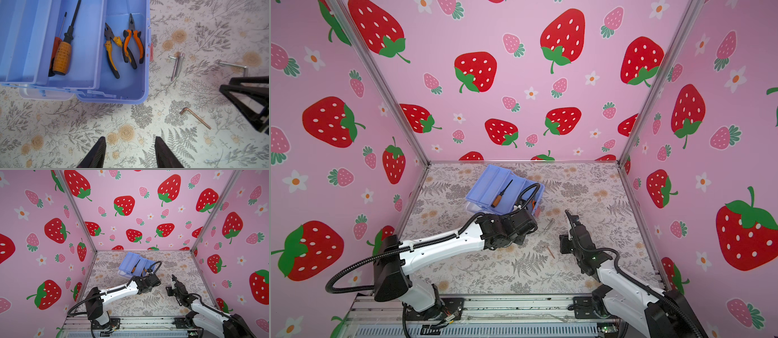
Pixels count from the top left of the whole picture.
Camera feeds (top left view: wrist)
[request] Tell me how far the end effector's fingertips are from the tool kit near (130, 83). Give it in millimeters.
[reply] 180
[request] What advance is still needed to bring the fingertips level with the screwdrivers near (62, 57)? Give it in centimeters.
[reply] 13.5
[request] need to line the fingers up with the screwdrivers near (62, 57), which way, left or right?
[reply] left
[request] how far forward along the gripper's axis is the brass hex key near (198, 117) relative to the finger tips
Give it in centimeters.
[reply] 10.8
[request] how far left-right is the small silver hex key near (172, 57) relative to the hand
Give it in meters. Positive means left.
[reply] -0.120
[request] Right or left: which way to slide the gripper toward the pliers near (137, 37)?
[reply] right
